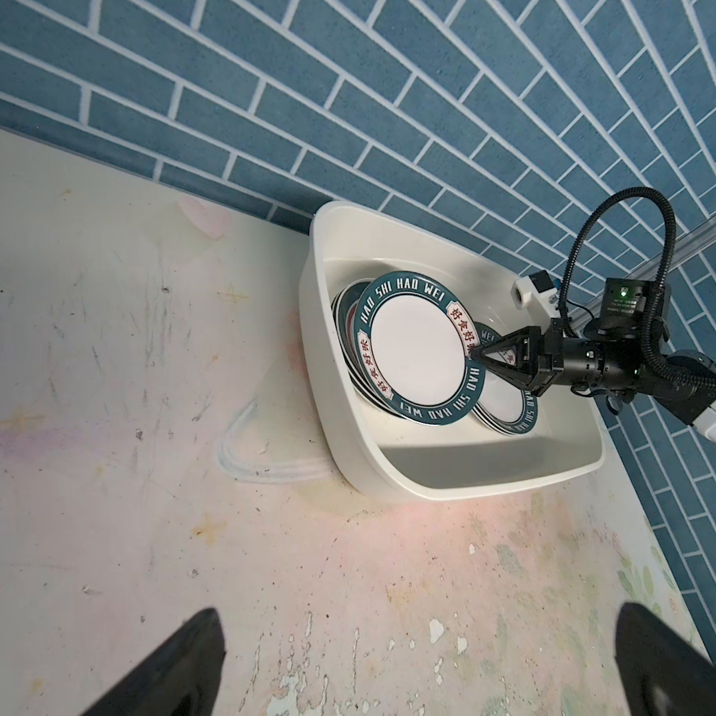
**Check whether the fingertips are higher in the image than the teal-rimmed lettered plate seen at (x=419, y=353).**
No.

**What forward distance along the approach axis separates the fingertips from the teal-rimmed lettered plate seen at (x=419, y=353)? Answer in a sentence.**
To be level with the teal-rimmed lettered plate seen at (x=419, y=353), the gripper must still advance 38.0 centimeters.

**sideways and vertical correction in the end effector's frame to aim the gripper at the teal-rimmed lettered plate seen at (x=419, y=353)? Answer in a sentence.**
The sideways and vertical offset from the gripper's axis to the teal-rimmed lettered plate seen at (x=419, y=353) is 0.7 centimeters right and 8.9 centimeters down.

